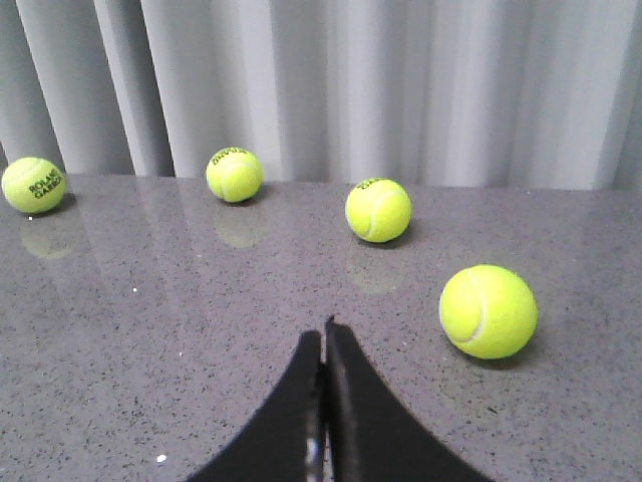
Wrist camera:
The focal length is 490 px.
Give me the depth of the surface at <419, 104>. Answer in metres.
Roughly 0.641 metres.

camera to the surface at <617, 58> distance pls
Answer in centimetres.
Roughly 54.3 centimetres.

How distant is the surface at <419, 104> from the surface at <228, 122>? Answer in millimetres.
I get 267 millimetres.

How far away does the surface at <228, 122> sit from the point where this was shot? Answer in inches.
Estimated at 27.7 inches.

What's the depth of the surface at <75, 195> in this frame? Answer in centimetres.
Estimated at 67.6 centimetres.

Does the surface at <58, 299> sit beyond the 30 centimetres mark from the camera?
Yes

